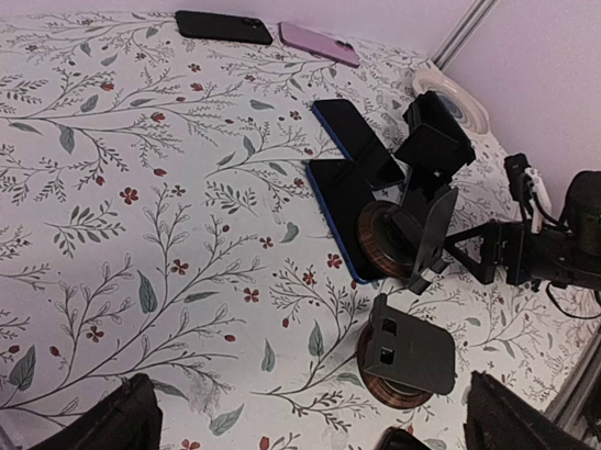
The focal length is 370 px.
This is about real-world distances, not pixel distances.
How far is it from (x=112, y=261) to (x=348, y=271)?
0.213 m

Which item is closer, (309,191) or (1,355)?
(1,355)

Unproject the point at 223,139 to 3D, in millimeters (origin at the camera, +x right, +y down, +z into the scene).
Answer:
(-81, -89, 382)

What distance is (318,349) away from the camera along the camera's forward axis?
0.299 metres

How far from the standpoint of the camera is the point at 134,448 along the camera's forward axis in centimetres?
8.2

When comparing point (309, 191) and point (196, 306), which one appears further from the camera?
point (309, 191)

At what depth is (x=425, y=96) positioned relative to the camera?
1.669 feet

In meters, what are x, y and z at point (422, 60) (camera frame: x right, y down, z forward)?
(0.277, -0.373, 0.766)

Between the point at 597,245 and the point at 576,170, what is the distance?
455mm

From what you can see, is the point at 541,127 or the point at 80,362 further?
the point at 541,127

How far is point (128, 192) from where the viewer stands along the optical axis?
0.302 metres

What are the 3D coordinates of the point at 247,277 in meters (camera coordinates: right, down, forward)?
(-0.044, 0.044, 0.309)

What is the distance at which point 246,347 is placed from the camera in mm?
276

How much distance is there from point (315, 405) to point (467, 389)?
0.566 ft

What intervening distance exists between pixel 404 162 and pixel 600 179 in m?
0.268

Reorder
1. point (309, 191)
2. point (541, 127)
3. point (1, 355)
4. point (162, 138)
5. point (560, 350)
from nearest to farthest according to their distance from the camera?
1. point (1, 355)
2. point (162, 138)
3. point (309, 191)
4. point (560, 350)
5. point (541, 127)

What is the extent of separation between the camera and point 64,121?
30.8 cm

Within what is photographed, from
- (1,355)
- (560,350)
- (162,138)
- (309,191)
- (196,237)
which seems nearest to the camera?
(1,355)

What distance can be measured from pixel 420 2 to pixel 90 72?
634mm

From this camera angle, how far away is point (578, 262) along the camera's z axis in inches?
11.91

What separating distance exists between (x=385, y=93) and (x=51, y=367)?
586 millimetres

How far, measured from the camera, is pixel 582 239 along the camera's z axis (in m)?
0.278

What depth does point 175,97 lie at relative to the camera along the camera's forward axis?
38.7 cm
